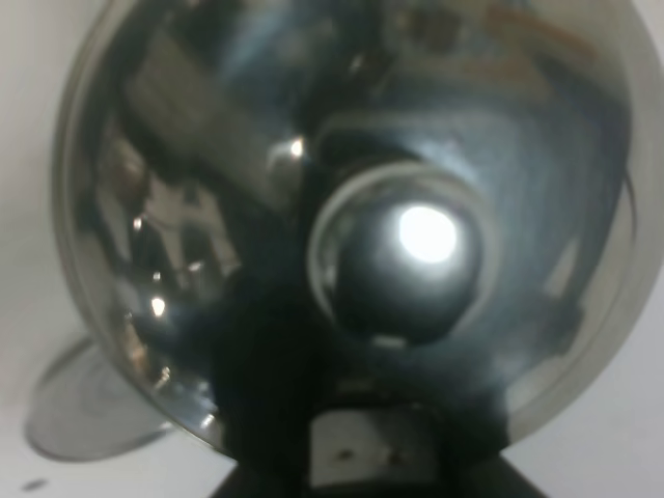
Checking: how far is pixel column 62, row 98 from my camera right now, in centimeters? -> about 18.7 cm
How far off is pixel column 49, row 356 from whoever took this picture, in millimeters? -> about 258 mm
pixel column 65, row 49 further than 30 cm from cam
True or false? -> false
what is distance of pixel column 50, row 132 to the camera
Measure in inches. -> about 7.7 in
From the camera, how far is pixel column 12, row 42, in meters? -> about 0.170 m
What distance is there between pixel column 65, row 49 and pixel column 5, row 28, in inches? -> about 0.7 in
